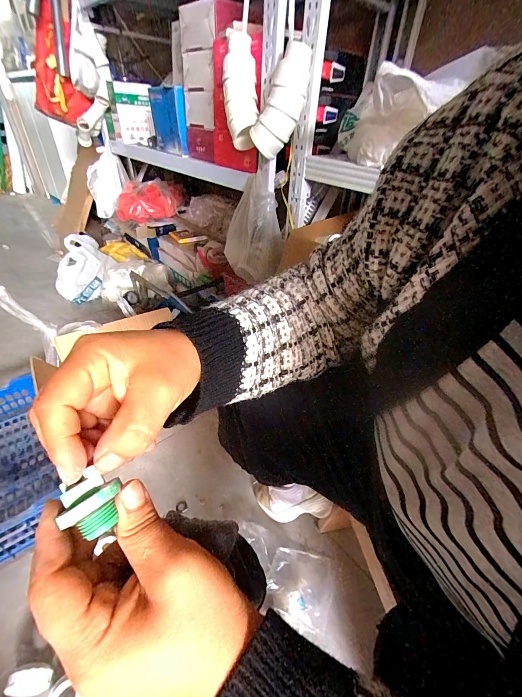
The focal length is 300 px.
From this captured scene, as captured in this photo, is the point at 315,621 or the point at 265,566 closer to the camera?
the point at 315,621

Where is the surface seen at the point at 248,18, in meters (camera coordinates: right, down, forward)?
(-0.030, -0.767, 0.707)

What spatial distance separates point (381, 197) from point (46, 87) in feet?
5.108

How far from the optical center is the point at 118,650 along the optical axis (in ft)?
0.421

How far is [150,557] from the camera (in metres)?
0.152

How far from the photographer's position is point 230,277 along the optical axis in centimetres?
119.7

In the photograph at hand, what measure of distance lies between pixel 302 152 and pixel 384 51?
1.575 feet

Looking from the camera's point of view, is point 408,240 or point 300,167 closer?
point 408,240

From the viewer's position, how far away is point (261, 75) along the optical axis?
720 millimetres

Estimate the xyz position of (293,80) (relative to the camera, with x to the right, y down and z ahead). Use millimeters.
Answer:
(69, -570, 648)

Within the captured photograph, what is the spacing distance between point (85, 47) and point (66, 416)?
164.6cm

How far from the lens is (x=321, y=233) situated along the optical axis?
0.870m

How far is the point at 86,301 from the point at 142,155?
666mm

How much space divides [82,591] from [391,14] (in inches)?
53.31

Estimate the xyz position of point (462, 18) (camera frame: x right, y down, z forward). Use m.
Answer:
(0.535, -0.877, 0.808)

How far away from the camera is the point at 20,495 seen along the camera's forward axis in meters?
0.710

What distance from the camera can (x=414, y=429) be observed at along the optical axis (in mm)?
212

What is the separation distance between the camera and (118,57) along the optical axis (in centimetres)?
138.9

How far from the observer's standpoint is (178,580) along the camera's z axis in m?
0.144

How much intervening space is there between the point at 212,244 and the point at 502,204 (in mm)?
1163

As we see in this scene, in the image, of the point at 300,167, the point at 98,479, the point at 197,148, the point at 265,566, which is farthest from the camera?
the point at 197,148

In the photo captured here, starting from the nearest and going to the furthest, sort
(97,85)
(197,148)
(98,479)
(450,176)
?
(98,479) → (450,176) → (197,148) → (97,85)

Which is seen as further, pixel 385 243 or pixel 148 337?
pixel 385 243
